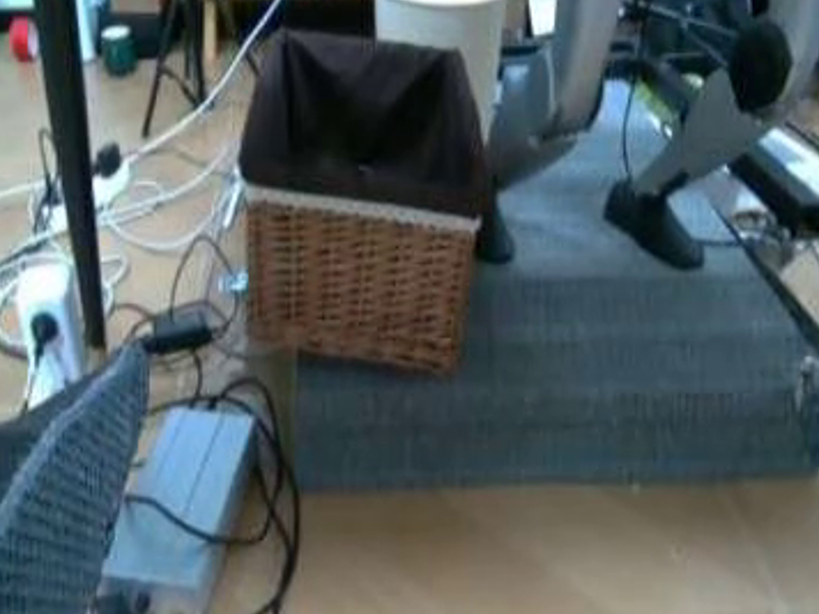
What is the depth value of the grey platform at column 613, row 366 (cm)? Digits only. 107.8
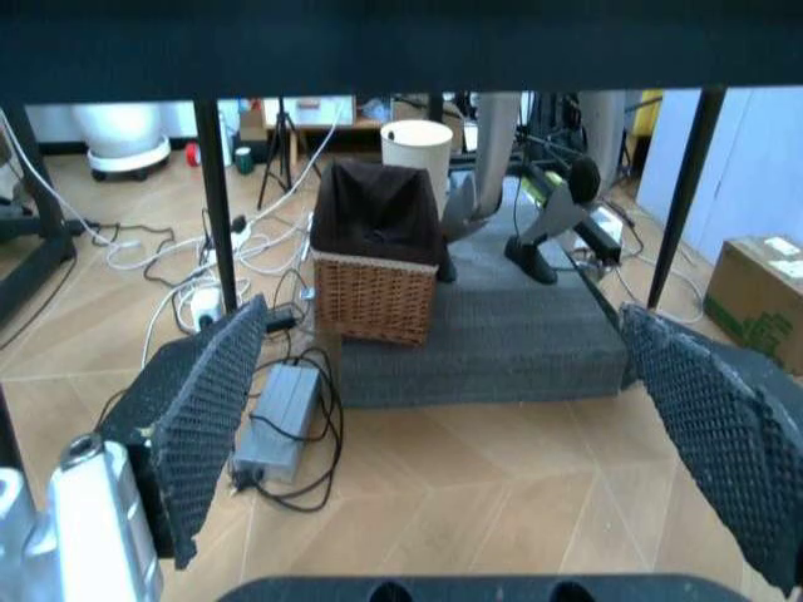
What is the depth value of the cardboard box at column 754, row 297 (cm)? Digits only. 123.8
